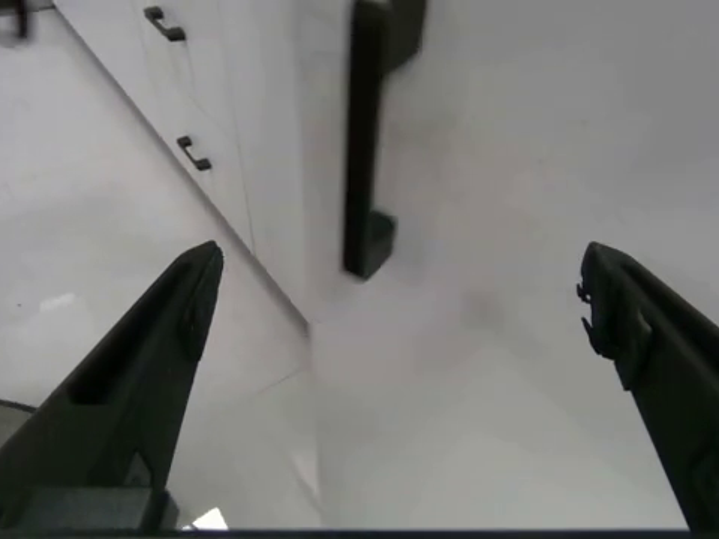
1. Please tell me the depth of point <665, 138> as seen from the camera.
Somewhere near 20.2 centimeters.
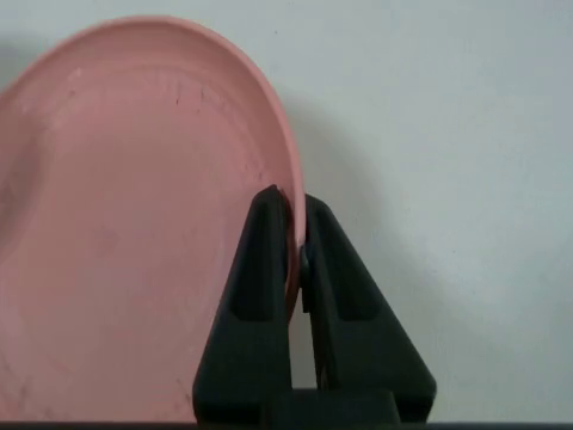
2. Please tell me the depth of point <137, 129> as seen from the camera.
Somewhere near 15.9 centimeters.
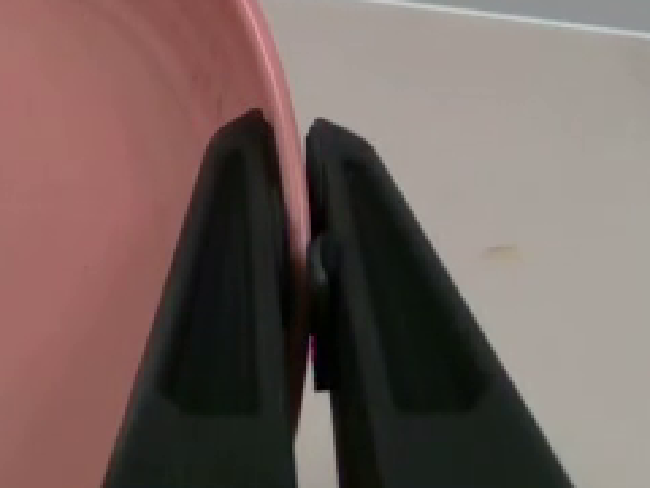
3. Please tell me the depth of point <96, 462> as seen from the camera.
Somewhere near 14.0 centimeters.
